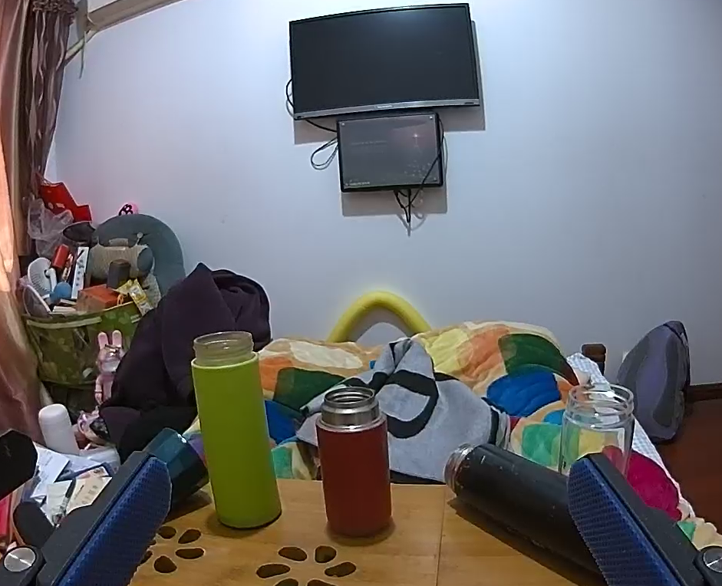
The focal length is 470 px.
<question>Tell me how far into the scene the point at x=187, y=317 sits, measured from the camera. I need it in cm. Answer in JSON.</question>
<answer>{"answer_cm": 112.3}</answer>
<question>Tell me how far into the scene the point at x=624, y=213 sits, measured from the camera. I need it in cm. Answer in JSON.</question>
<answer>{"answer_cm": 172.3}</answer>
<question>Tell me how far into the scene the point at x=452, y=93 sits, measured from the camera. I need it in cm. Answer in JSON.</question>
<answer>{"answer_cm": 170.4}</answer>
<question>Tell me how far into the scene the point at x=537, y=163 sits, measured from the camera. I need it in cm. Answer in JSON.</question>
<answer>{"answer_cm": 175.3}</answer>
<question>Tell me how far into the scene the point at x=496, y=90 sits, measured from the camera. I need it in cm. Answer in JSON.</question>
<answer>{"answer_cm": 172.4}</answer>
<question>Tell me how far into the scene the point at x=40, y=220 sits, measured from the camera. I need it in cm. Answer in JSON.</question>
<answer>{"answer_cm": 188.7}</answer>
